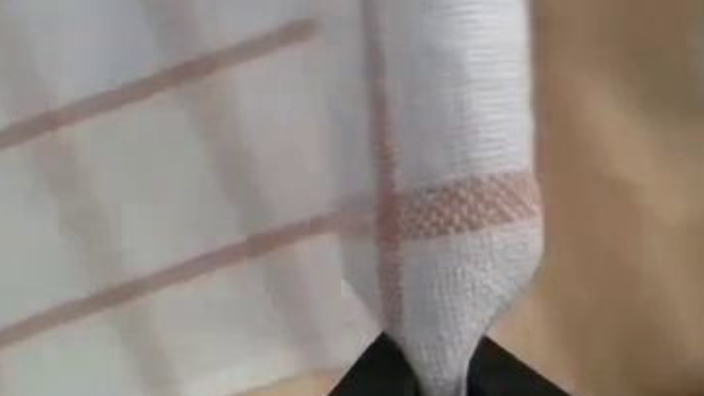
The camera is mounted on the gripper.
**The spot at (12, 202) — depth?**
It's 22.5 cm away.

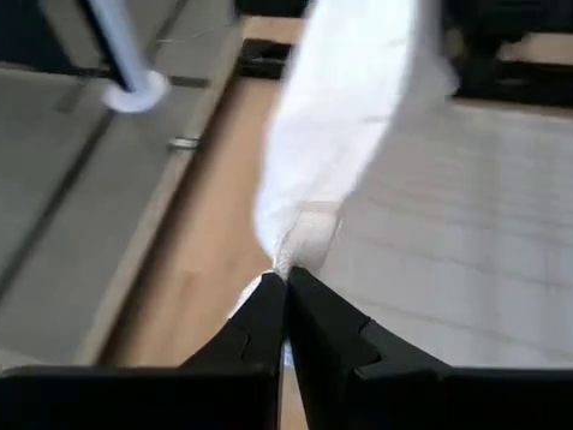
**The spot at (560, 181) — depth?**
It's 51.8 cm away.

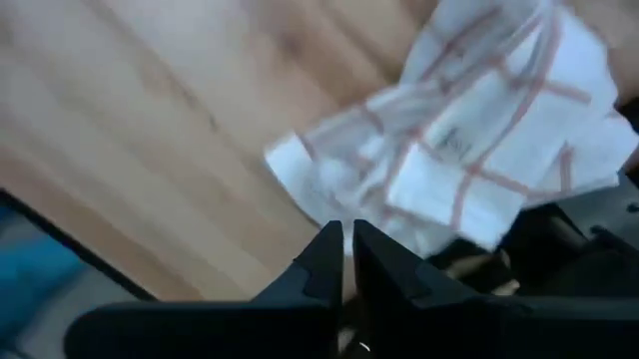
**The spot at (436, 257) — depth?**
It's 28.2 cm away.

